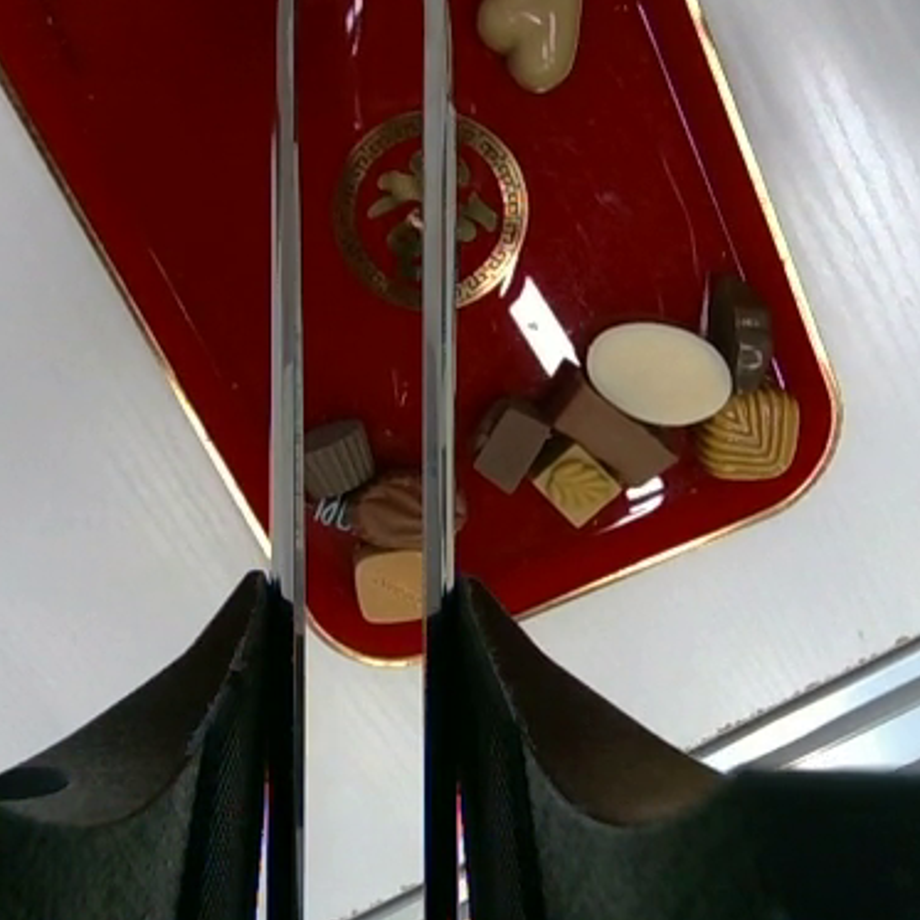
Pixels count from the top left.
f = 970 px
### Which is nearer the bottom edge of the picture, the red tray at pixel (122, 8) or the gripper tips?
the gripper tips

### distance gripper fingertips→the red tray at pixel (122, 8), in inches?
8

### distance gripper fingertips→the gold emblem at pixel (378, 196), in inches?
6

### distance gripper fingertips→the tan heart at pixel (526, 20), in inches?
7

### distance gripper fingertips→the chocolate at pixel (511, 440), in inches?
5

